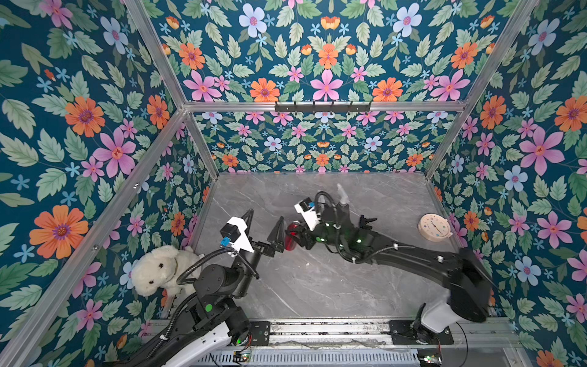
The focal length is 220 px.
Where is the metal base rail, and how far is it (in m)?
(273, 343), 0.745 m
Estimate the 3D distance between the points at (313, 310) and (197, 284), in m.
0.49
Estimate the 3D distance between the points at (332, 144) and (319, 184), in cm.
21.6
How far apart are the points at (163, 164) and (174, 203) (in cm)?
16.6
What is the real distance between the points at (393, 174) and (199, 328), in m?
1.11
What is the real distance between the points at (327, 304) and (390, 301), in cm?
23.4
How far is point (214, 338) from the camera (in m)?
0.60
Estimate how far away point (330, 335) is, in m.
0.76
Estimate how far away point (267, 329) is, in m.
0.76
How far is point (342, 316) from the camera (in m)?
0.80
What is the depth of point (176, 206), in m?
0.95
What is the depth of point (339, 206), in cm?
93.1
